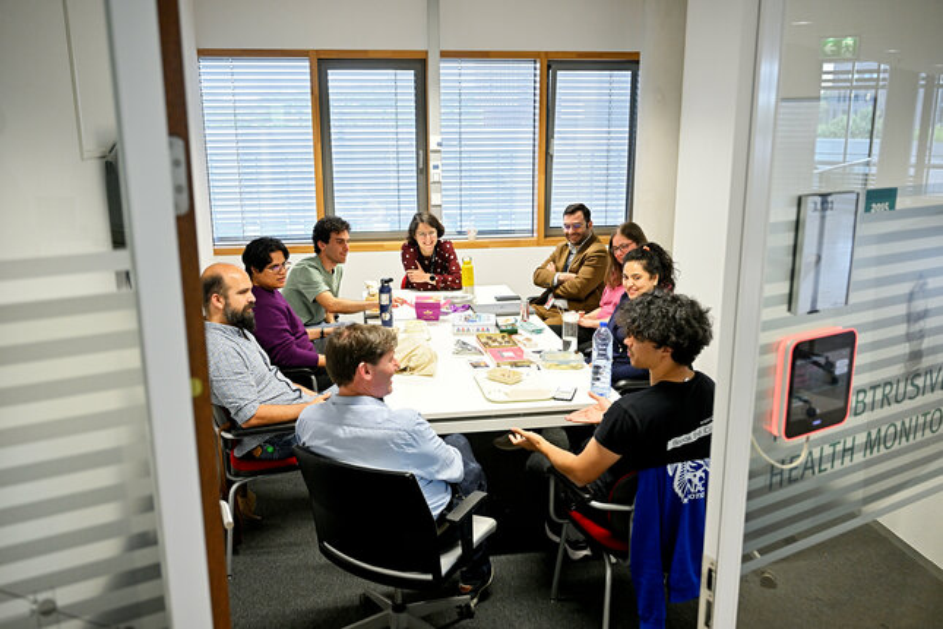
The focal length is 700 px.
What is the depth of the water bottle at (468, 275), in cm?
496.5
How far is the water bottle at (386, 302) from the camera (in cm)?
419.5
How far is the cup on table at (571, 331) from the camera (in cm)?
384.2
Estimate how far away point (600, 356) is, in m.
3.234
